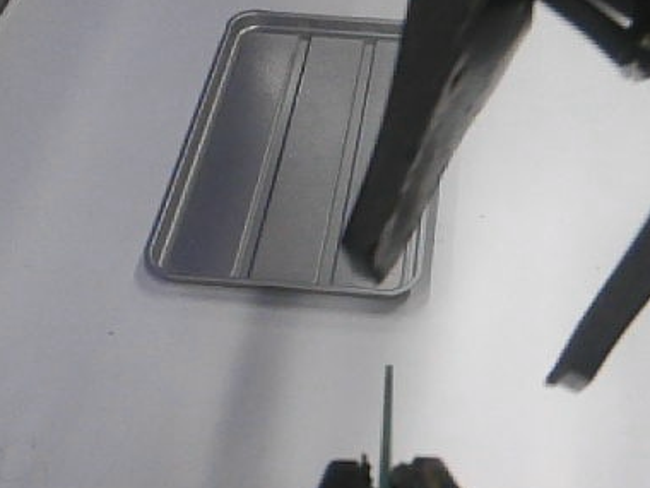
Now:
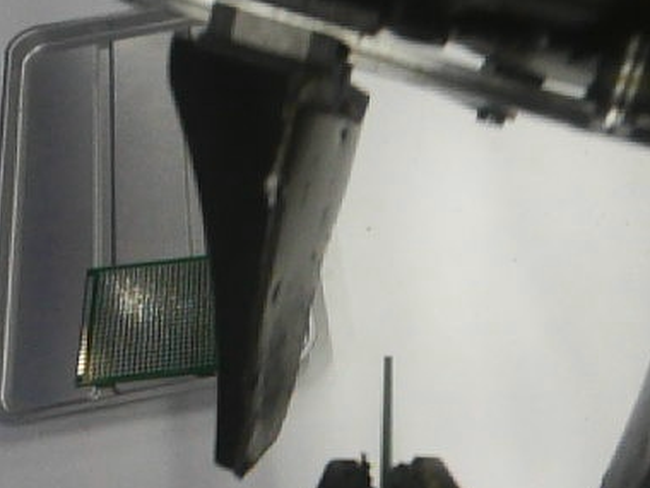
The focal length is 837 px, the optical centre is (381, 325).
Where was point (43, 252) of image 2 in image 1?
[219, 169]
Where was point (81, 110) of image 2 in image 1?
[274, 78]
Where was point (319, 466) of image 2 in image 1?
[396, 375]
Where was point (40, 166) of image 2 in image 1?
[232, 109]
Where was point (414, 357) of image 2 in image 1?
[495, 317]
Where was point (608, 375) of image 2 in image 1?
out of view
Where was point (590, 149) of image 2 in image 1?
out of view
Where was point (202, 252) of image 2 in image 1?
[343, 200]
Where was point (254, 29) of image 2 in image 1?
out of view
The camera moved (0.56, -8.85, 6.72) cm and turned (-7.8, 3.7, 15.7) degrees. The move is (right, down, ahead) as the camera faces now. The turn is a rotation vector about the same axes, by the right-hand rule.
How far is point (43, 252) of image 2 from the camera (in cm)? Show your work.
Same point in image 1: (219, 169)
Lens distortion: small
Corrected for the turn = (219, 169) rotated by (7.8, -3.7, -15.7) degrees = (102, 106)
Parallax in y = 106 - 252 = -146 px
Pixels from centre = 106 - 325 = -219 px
Depth = (focal length * move down - pixels from centre * move ahead) / parallax = (837 * (-8.85) - (-219) * 6.72) / (-146) = (-7407.45 - (-1471.68)) / (-146) = -5935.77 / (-146) = 40.7 cm
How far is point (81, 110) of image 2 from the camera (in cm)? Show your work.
Same point in image 1: (274, 78)
Lens distortion: small
Corrected for the turn = (274, 78) rotated by (7.8, -3.7, -15.7) degrees = (129, -6)
Parallax in y = -6 - 110 = -116 px
Pixels from centre = -6 - 325 = -331 px
Depth = (focal length * move down - pixels from centre * move ahead) / parallax = (837 * (-8.85) - (-331) * 6.72) / (-116) = (-7407.45 - (-2224.32)) / (-116) = -5183.13 / (-116) = 44.7 cm
